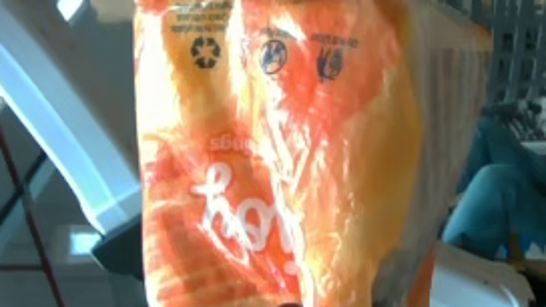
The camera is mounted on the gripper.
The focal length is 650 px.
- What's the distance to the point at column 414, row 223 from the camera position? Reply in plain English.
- About 8.2cm from the camera.
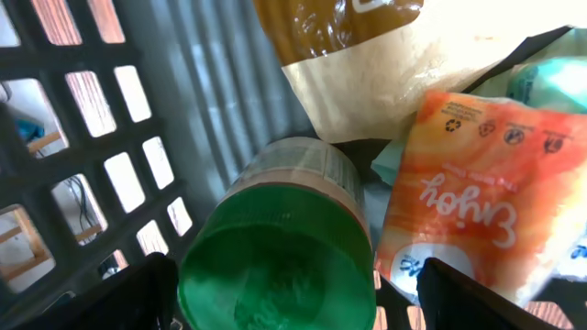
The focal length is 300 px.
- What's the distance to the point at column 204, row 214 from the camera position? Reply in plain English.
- About 17.8cm from the camera.
